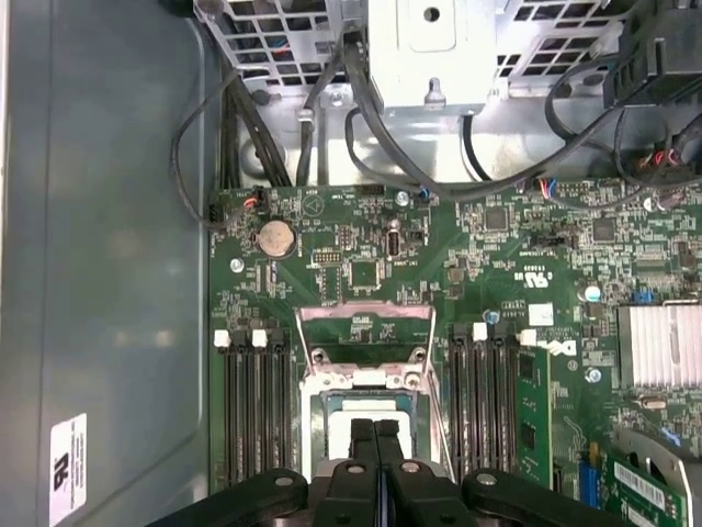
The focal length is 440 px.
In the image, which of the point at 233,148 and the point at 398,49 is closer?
the point at 398,49

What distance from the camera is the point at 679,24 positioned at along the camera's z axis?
0.167 m

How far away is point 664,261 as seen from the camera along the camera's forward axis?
23.4cm

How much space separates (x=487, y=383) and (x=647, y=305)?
3.73 inches

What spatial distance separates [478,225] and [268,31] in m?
0.146

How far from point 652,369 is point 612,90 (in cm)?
14.1

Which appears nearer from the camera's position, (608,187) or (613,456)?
(613,456)

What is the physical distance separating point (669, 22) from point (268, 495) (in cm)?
21.6

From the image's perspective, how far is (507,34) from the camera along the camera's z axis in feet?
0.690

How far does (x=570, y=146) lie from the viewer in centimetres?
22.4

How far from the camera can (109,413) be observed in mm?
158

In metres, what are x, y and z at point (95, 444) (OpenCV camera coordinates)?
(-0.088, 0.061, 0.150)

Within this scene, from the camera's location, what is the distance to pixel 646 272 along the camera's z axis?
23.4 centimetres

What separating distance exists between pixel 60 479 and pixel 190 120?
0.165 metres

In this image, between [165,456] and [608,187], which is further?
[608,187]

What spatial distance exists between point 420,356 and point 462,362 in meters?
0.022

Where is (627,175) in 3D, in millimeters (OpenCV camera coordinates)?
(148, -49, 228)

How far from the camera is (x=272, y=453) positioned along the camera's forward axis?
23.9 cm

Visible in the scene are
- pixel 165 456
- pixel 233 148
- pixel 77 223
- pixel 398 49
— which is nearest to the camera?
pixel 77 223

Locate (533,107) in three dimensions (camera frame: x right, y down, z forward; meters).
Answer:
(0.111, -0.097, 0.259)

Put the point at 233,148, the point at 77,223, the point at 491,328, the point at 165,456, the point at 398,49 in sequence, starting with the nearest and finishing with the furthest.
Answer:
the point at 77,223 → the point at 398,49 → the point at 165,456 → the point at 491,328 → the point at 233,148

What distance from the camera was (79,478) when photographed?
0.463ft

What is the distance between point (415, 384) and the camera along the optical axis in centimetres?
23.2
